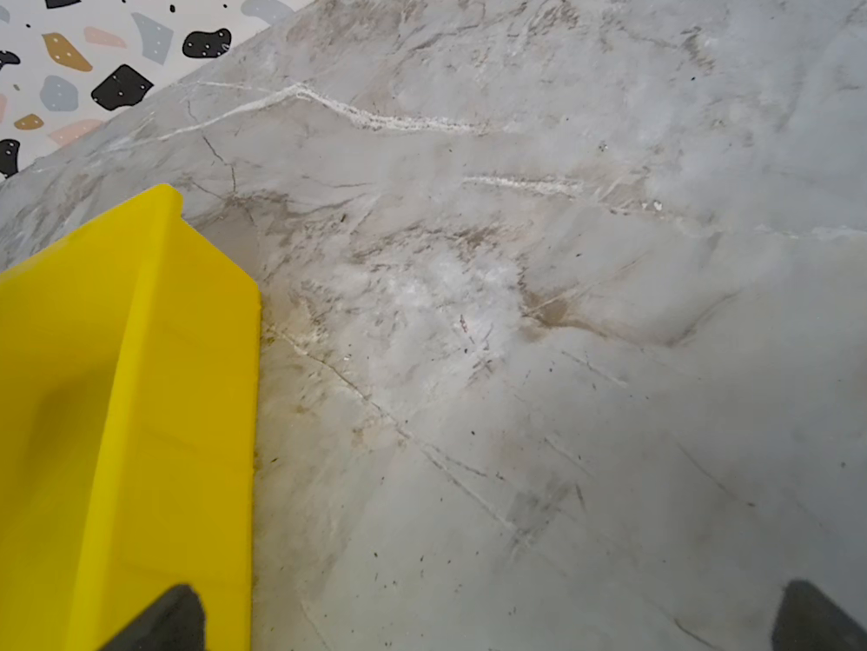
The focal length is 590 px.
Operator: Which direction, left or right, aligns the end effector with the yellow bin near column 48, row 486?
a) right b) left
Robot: b)
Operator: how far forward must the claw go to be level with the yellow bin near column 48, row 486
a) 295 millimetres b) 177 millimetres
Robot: b)
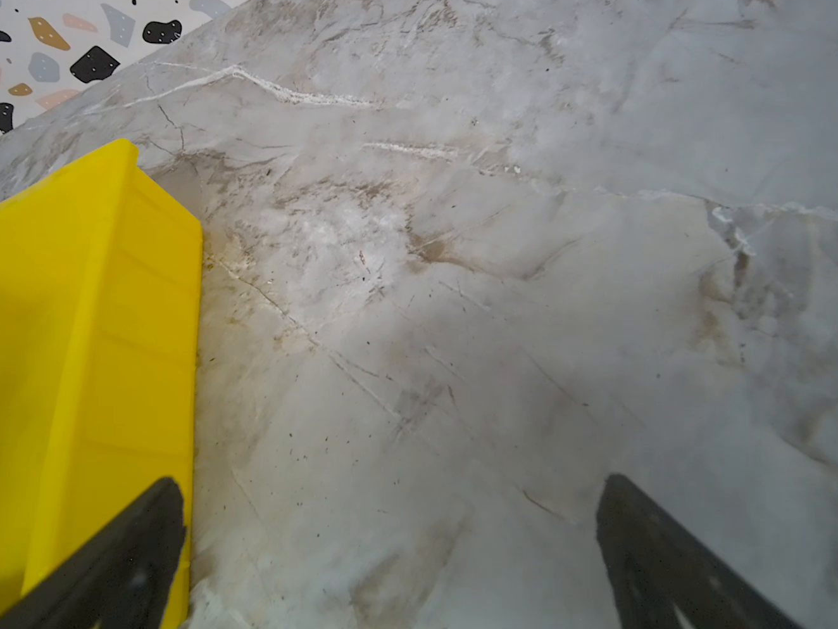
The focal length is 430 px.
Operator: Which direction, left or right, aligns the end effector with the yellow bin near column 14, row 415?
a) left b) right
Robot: a)
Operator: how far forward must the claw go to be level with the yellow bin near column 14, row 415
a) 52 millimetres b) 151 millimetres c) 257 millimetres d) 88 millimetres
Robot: b)
